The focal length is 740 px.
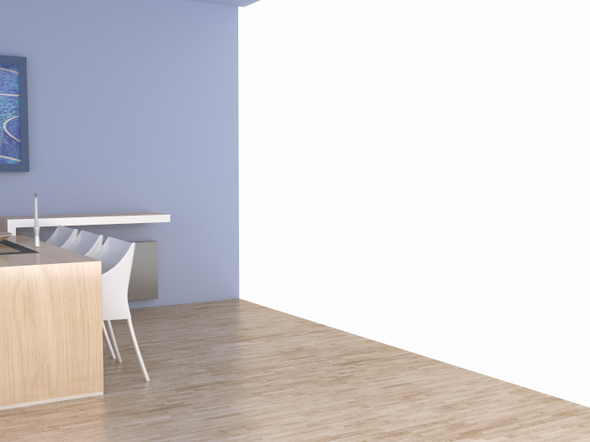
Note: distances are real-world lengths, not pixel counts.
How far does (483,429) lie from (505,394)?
607mm

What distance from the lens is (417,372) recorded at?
4.42 meters

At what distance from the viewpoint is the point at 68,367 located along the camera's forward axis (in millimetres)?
3772

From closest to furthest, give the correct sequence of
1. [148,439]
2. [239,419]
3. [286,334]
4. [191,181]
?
[148,439]
[239,419]
[286,334]
[191,181]

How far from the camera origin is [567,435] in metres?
3.39

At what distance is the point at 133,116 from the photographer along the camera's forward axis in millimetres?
6303

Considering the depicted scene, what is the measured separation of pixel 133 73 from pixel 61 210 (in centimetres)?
133

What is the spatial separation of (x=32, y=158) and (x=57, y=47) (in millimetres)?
927

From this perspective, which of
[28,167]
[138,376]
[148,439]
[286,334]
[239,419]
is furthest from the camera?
[28,167]

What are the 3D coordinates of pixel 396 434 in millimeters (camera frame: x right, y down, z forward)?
(456, 962, 3365)

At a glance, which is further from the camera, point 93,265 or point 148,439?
point 93,265

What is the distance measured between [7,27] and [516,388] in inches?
178

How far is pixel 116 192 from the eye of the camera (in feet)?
20.5

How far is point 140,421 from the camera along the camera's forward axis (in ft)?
11.4

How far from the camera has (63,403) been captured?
3.71m

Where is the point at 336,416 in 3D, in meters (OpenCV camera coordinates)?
(0.20, 0.95, 3.59)

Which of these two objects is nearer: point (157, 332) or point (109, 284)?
point (109, 284)

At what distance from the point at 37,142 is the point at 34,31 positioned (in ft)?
2.90

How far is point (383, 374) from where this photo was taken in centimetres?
436

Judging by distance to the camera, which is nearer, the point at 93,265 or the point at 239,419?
the point at 239,419

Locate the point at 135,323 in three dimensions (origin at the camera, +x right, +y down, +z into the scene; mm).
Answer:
(-1250, 807, 5740)

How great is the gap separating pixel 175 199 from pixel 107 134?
83 centimetres

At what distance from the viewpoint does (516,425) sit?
3508mm
